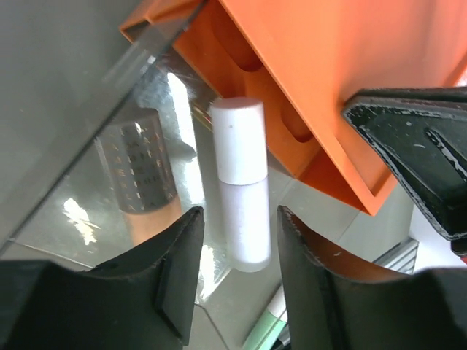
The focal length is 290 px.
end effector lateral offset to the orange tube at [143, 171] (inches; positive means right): -1.8
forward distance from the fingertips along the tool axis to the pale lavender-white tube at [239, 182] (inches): 0.6
